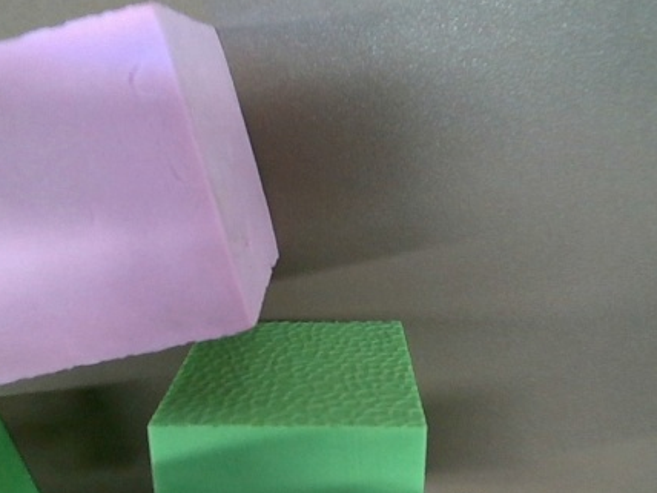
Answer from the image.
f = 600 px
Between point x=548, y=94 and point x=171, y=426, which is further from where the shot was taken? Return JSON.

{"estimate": "point x=548, y=94"}

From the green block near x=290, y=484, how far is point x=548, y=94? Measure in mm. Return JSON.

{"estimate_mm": 120}

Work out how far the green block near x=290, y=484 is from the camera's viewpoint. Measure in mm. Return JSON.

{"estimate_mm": 128}

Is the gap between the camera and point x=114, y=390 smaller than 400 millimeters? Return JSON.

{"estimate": true}

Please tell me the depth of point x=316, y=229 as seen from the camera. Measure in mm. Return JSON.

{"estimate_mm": 173}

